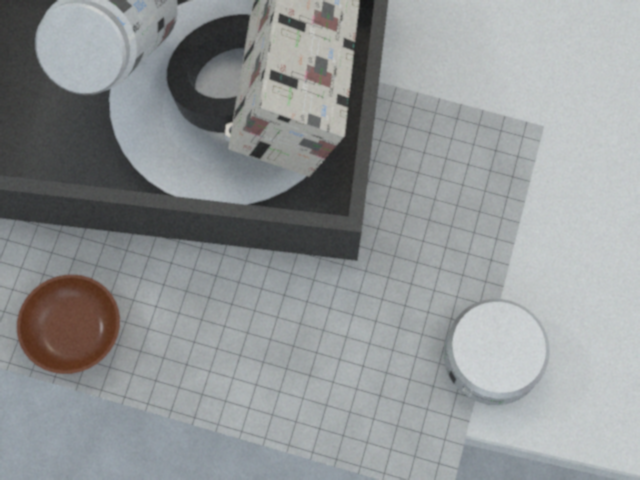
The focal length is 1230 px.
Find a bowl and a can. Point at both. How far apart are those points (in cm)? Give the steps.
Bowl: pixel (68, 324), depth ≈ 104.4 cm
Can: pixel (496, 351), depth ≈ 101.0 cm
Offset across the image ≈ 35.9 cm
Depth offset = 104.4 - 101.0 = 3.4 cm
Total distance = √(offset across the image² + depth offset²) = √(35.9² + 3.4²) = 36.1 cm
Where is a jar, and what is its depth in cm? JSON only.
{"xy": [100, 40], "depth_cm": 95.0}
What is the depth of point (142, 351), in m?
1.041
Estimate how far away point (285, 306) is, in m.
1.056
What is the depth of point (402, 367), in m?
1.040
